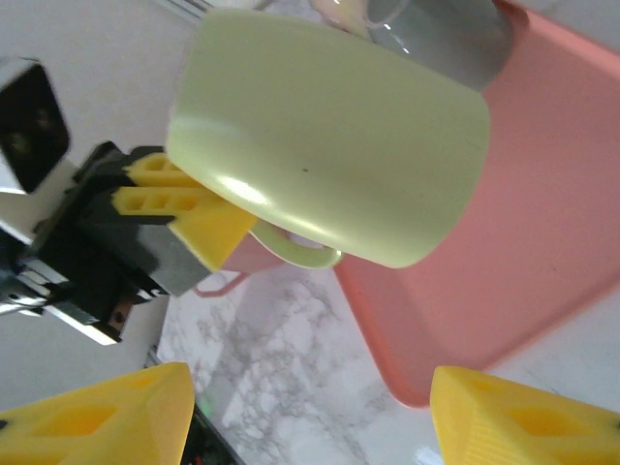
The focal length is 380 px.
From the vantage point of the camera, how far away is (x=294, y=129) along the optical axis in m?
0.12

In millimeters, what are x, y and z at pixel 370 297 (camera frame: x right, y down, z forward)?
(57, 59, 360)

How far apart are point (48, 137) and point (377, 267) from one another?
27.5 centimetres

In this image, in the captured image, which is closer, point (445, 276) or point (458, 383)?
point (458, 383)

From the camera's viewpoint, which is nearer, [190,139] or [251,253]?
[190,139]

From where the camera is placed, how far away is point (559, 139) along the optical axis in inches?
10.11

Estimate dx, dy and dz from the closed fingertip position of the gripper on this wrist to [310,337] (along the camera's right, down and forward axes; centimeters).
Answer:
(0.0, 7.6, 32.6)

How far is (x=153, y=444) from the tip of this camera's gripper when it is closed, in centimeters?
3.7

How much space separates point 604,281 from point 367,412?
21.3 cm

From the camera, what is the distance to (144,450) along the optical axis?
0.07 m

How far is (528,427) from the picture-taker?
70mm

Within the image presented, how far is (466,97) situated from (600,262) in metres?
0.17

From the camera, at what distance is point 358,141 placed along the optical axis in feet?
0.40

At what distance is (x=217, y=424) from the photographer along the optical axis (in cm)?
53.6

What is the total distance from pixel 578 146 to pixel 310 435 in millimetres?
345

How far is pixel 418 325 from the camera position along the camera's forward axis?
0.31 meters

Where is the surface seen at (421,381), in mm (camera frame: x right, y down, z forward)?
(89, 115, 300)

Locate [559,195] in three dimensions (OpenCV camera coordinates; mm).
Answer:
(165, -27, 250)

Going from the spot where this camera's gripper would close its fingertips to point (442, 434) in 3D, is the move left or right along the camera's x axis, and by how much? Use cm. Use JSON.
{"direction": "right", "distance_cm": 3.0}

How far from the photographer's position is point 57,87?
68.4cm

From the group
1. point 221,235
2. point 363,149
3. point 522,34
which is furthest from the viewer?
point 522,34

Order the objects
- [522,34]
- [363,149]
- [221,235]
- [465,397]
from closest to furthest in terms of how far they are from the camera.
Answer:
[465,397] → [363,149] → [221,235] → [522,34]

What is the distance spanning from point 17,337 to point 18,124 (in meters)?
0.71

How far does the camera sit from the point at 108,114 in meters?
0.73

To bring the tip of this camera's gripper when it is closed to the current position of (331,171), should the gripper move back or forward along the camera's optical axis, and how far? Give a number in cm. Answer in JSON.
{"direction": "forward", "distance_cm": 3.0}

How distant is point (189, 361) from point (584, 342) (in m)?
0.58

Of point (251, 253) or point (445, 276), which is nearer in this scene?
point (445, 276)
